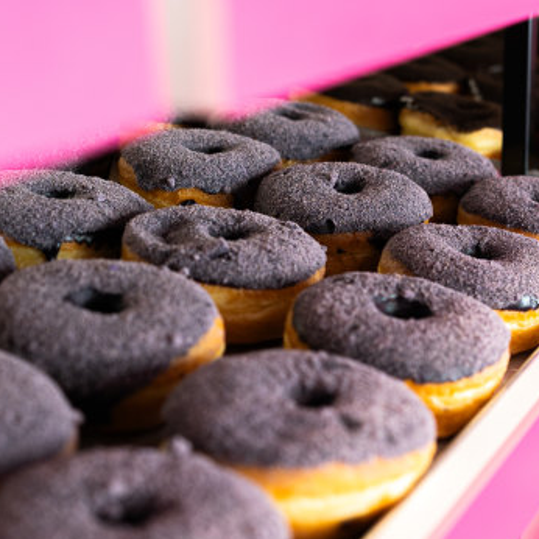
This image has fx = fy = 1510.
What is the depth value of the chocolate glazed doughnut @ <128, 535>?
48.1 centimetres
